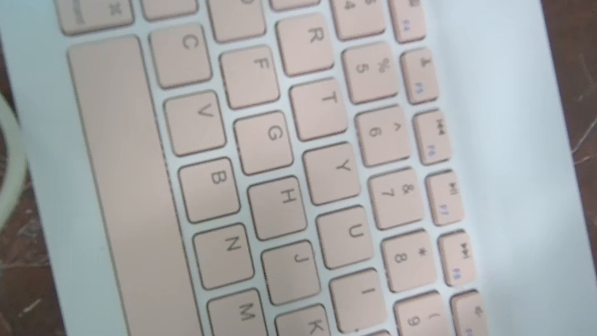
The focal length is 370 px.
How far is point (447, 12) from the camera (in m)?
0.110
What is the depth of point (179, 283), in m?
0.100
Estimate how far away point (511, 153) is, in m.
0.113
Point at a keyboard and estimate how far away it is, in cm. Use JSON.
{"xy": [275, 48], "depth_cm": 10.3}
